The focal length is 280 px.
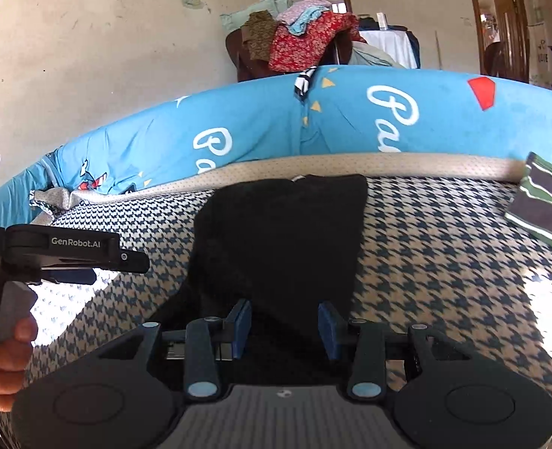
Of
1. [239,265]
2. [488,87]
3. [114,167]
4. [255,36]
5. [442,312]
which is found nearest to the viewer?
[442,312]

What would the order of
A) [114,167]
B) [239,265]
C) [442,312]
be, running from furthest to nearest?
1. [114,167]
2. [239,265]
3. [442,312]

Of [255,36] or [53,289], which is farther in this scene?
[255,36]

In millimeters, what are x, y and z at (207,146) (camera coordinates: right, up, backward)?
(-122, 141, -478)

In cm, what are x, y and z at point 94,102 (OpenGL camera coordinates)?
(-65.3, 44.9, -78.1)

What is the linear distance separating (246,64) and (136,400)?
1.531 metres

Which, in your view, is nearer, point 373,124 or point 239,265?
point 239,265

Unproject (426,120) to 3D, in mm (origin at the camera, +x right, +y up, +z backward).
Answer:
(234, 168, -374)

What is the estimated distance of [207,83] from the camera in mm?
1289

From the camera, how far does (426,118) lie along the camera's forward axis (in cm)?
37.3

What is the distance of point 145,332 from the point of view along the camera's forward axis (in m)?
0.080

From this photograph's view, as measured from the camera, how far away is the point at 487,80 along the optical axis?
1.066 ft

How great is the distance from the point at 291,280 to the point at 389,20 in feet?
13.255

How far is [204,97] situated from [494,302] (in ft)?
1.750

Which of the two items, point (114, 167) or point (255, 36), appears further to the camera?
point (255, 36)

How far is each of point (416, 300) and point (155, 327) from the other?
0.212 metres

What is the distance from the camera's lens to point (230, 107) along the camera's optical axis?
46.0cm

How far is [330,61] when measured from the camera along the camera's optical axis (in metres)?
1.128

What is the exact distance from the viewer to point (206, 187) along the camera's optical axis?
486mm

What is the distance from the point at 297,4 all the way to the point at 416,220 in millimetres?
1304

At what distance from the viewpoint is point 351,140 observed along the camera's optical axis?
0.419 meters

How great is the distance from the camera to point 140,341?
77mm

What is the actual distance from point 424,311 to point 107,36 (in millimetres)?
1245
